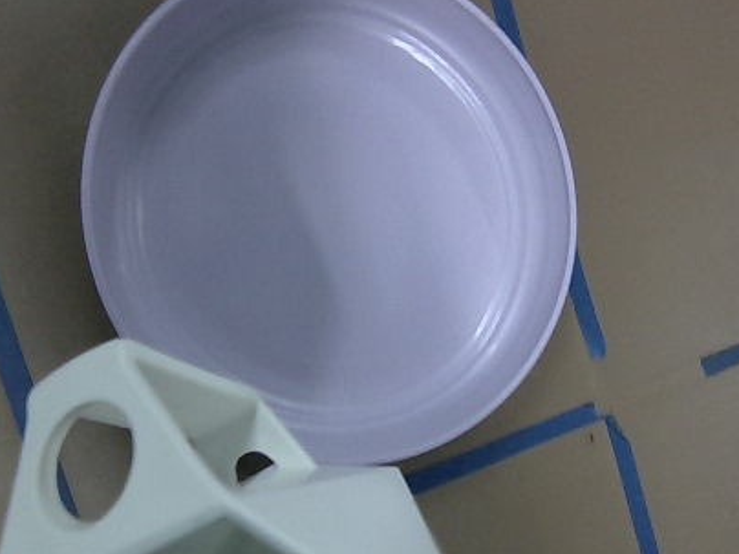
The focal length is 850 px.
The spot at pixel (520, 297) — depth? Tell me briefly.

About 35 centimeters.

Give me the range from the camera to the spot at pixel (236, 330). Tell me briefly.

33 centimeters or so.

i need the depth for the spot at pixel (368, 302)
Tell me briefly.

34 centimeters.

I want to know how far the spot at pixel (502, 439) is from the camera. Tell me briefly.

Looks like 35 centimeters.

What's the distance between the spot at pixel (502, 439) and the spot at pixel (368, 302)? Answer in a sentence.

They're about 8 centimeters apart.

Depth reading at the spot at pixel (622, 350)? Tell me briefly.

36 centimeters.

